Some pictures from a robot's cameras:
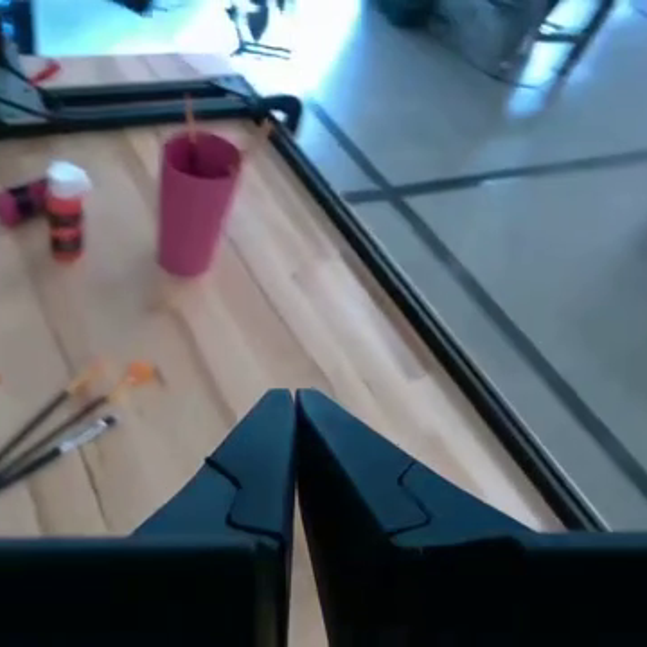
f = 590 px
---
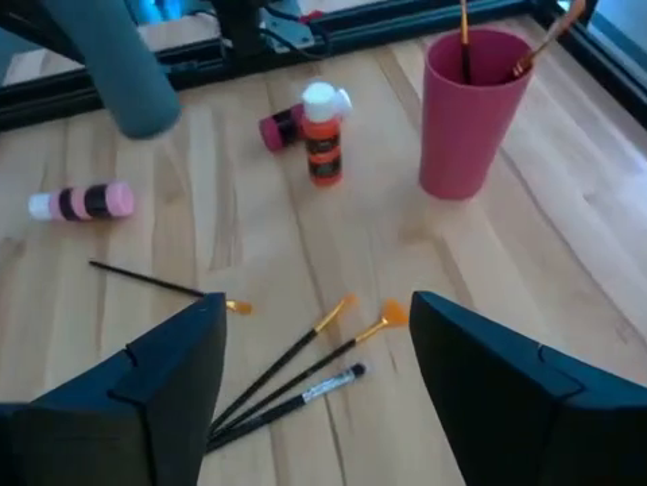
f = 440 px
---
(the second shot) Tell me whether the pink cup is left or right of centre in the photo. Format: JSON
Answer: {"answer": "right"}
